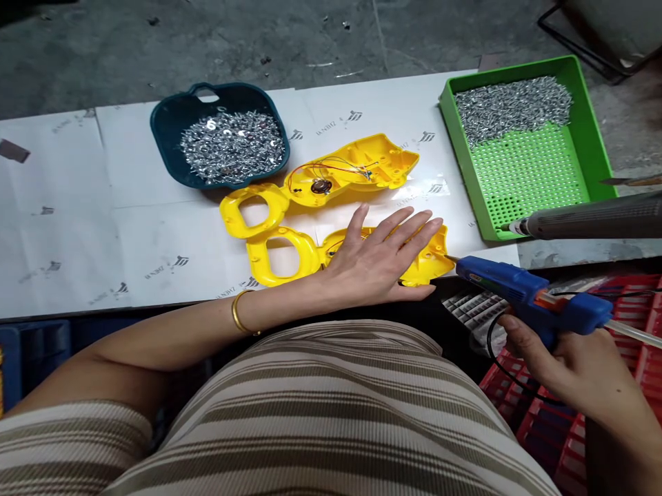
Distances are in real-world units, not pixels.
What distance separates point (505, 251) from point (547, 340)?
145 millimetres

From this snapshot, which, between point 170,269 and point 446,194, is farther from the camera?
point 170,269

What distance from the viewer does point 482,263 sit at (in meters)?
0.18

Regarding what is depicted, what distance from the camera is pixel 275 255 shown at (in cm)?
30.4

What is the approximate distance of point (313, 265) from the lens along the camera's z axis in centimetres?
26.6

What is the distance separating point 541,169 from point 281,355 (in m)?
0.38

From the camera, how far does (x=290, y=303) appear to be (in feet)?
0.70

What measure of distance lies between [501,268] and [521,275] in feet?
0.06

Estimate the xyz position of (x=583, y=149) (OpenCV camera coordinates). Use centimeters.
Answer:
(29.4, -15.4, 21.2)

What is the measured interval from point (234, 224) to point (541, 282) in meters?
0.30

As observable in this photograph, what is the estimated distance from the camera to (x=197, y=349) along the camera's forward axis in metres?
0.23

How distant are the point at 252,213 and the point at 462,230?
10.68 inches

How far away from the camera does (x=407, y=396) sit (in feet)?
0.51

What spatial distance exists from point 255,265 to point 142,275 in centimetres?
17.4

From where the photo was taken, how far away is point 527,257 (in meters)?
0.24

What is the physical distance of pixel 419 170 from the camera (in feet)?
0.87

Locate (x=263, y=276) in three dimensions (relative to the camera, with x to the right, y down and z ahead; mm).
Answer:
(-74, 43, 272)

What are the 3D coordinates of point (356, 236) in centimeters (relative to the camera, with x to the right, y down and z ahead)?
(2.7, -1.5, 22.7)

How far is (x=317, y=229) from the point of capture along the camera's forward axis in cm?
29.4
